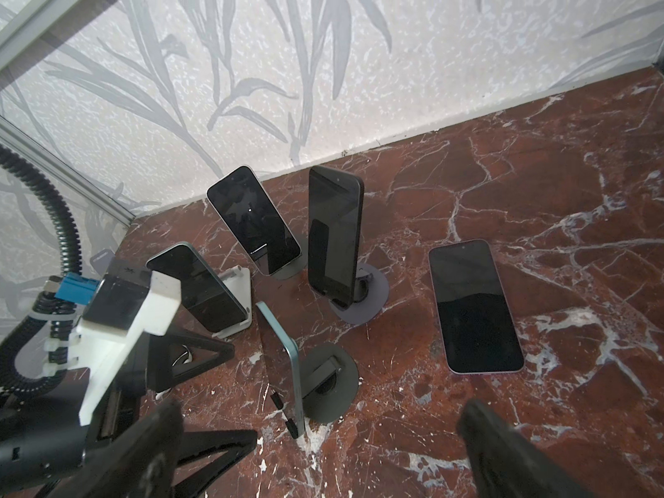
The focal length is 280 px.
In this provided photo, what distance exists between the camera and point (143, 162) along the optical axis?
2.233ft

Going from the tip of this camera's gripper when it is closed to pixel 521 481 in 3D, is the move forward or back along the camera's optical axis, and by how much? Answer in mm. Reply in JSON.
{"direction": "back", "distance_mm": 25}

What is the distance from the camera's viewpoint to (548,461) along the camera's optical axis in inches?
2.71

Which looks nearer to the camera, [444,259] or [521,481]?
[521,481]

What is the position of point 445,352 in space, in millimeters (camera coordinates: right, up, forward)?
(124, -107, 315)

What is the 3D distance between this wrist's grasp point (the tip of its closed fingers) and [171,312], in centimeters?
12.8

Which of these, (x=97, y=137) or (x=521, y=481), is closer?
(x=521, y=481)

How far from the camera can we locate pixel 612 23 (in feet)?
1.346

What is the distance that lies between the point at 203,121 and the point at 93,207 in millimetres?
474

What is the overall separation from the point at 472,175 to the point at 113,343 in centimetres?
45.7

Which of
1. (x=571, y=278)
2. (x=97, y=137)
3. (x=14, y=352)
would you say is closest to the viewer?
(x=14, y=352)

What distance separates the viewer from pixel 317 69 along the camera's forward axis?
0.486 meters

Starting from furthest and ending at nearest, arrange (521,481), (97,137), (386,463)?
(97,137), (386,463), (521,481)

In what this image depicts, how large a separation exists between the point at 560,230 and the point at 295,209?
0.396 m

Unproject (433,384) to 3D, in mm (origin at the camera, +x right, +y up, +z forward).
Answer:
(107, -135, 304)

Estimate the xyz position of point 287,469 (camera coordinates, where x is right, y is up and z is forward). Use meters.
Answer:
(-0.051, -0.233, 0.314)

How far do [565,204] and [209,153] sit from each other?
65.9cm

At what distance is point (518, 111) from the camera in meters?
0.452

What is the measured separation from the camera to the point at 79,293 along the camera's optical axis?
0.511 feet

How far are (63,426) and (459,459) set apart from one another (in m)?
0.314

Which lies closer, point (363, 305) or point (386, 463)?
point (386, 463)

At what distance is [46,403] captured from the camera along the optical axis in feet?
0.555

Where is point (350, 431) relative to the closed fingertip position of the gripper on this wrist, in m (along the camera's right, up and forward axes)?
(0.024, -0.137, 0.214)

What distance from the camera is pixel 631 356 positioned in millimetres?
262

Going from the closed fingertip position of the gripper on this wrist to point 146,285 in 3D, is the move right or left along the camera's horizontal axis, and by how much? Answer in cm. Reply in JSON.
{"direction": "left", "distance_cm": 10.9}

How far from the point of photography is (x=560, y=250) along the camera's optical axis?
0.329 metres

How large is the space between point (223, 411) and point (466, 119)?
0.577 m
